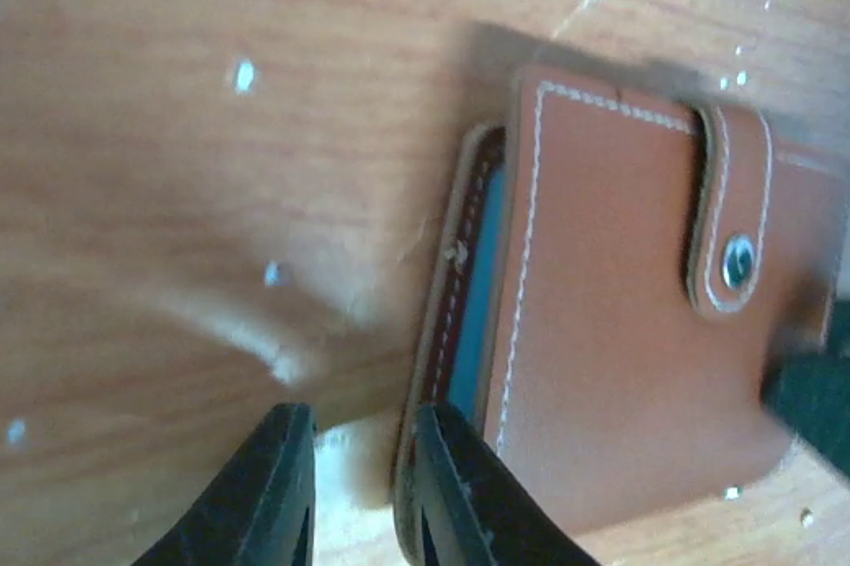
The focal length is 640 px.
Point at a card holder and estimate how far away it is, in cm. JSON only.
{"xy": [639, 256], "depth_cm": 10.6}
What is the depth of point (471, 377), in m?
0.10
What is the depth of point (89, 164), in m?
0.08
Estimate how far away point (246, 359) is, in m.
0.09
